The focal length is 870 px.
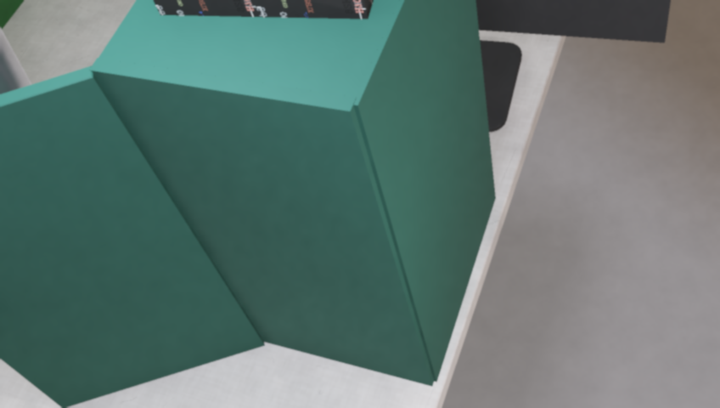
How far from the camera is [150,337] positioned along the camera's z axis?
3.336 ft

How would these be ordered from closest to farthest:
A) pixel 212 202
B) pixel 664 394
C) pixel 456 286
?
1. pixel 212 202
2. pixel 456 286
3. pixel 664 394

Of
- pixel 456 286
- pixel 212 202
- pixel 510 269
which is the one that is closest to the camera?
pixel 212 202

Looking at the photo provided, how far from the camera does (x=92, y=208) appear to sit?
0.813 metres

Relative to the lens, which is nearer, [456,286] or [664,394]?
[456,286]

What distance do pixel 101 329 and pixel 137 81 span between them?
39.7 centimetres

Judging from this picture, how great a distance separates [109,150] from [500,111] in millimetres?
636

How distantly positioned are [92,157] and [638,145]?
5.445ft

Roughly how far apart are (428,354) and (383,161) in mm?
343

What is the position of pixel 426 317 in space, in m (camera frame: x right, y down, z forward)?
(0.071, 0.121, 0.924)

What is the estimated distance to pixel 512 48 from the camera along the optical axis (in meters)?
1.293

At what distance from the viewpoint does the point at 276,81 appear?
649 millimetres

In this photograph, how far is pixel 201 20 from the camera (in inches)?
27.67

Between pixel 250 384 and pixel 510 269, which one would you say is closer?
pixel 250 384

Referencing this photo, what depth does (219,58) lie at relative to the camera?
67.4 centimetres

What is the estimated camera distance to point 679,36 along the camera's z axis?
230.7 centimetres

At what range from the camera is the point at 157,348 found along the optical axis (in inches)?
40.89

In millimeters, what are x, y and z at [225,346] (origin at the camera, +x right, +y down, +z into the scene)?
(-167, 177, 1074)

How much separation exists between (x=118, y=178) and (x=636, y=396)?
134.3 centimetres

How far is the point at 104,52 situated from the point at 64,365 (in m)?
0.465

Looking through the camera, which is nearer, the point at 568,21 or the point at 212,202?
the point at 212,202

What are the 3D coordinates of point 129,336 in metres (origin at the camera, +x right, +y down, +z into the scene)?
(-0.267, 0.153, 1.003)

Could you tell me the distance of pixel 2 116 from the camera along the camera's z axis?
2.294ft
